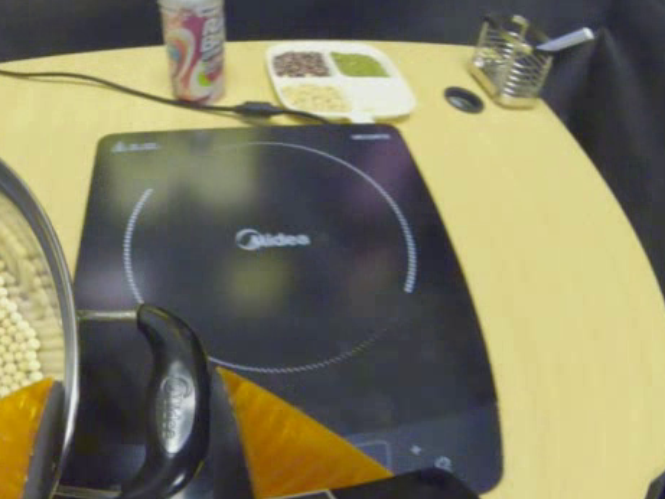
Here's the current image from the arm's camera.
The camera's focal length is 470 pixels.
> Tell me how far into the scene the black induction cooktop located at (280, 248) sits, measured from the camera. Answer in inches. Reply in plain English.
The black induction cooktop located at (280, 248) is at a depth of 12.5in.
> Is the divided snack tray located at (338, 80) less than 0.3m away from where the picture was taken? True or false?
False
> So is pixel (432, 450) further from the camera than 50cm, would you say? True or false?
False
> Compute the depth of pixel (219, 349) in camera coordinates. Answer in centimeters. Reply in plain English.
The distance from the camera to pixel (219, 349) is 26.7cm.
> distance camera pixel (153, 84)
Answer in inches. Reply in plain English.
Pixel (153, 84) is at a depth of 18.9in.
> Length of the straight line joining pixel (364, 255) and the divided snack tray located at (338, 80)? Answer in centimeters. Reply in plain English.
The direct distance between pixel (364, 255) and the divided snack tray located at (338, 80) works out to 28.6cm.
